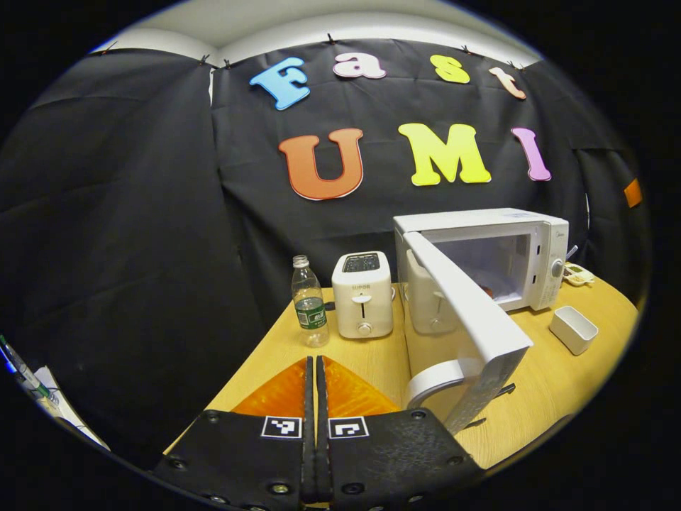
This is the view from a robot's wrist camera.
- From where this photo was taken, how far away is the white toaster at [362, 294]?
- approximately 42.5 cm
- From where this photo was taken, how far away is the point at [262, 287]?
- approximately 83.7 cm
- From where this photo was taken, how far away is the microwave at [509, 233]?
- approximately 36.1 cm
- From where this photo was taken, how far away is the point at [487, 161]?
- approximately 70.8 cm
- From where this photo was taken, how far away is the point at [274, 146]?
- approximately 72.5 cm
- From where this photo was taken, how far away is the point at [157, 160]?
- approximately 47.6 cm
